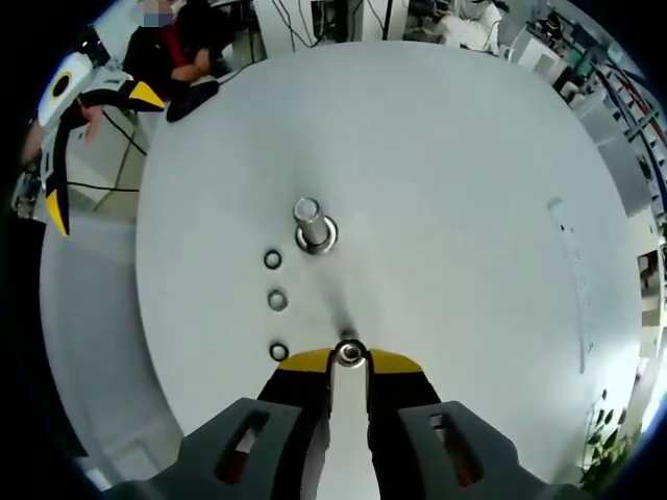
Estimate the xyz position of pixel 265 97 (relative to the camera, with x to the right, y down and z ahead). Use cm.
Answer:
(-11.1, -23.1, 24.7)

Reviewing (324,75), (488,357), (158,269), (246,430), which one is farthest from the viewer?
(324,75)

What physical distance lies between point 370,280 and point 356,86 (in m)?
0.27

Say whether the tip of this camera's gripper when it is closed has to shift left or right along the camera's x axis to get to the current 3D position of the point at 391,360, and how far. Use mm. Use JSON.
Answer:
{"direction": "right", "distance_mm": 19}

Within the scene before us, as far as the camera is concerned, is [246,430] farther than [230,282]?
No

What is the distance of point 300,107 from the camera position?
23.8cm

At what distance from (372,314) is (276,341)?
8.8 cm

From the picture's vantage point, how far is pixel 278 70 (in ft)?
0.87

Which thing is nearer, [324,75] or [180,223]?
[180,223]

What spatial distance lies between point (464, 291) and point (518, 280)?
3.14 inches

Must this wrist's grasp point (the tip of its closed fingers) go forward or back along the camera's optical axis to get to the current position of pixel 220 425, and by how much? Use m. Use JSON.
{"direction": "back", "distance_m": 0.082}

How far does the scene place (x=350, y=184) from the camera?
8.32 inches

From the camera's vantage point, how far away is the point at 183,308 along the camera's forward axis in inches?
7.37

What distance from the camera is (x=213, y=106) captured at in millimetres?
251

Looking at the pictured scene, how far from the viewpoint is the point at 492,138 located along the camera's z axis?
22.9 cm

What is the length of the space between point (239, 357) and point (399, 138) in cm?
28.9

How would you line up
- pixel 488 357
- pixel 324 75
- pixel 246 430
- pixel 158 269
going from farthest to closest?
1. pixel 324 75
2. pixel 158 269
3. pixel 488 357
4. pixel 246 430

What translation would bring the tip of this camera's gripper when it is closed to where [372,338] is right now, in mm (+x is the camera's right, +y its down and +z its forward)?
(23, 9, 55)

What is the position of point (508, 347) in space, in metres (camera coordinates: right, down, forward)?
(0.179, 0.099, 0.173)

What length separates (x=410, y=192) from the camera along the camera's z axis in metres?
0.21

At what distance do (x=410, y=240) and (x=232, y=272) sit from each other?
171mm

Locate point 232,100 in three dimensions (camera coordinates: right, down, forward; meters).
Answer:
(-0.169, -0.242, 0.250)

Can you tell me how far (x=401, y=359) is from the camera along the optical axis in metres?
0.09

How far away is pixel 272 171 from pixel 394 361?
0.695 ft

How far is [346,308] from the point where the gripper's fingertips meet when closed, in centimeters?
6.3

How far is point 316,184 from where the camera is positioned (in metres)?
0.21
